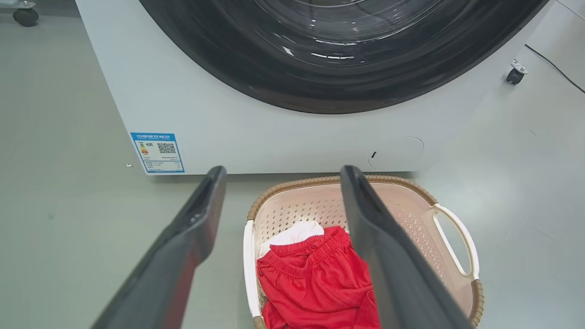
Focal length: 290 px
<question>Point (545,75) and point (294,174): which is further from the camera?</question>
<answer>Point (545,75).</answer>
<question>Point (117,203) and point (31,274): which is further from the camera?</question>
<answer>Point (117,203).</answer>
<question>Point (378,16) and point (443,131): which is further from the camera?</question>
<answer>Point (443,131).</answer>
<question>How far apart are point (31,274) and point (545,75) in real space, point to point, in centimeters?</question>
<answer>189.1 centimeters.</answer>
